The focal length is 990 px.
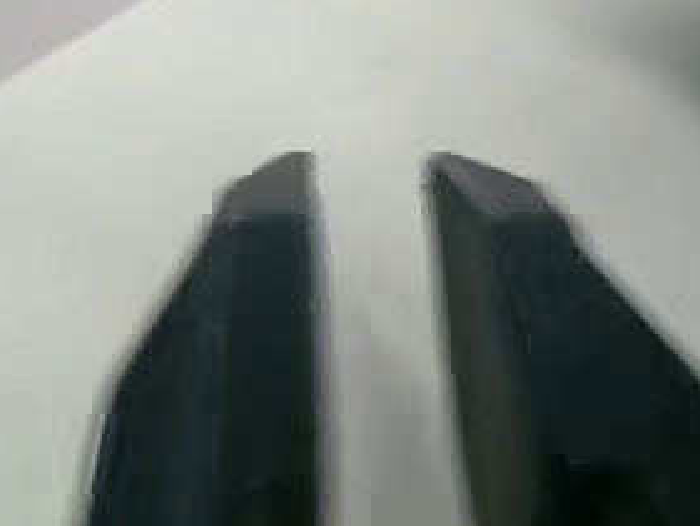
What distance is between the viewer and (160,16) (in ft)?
0.857

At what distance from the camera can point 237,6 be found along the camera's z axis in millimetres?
252

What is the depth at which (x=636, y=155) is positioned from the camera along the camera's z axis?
17.5 centimetres

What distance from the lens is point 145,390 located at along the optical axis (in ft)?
0.229

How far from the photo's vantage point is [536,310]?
7.3 centimetres

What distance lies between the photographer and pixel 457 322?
87 mm

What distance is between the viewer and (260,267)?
7.5cm

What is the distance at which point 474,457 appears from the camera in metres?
0.080
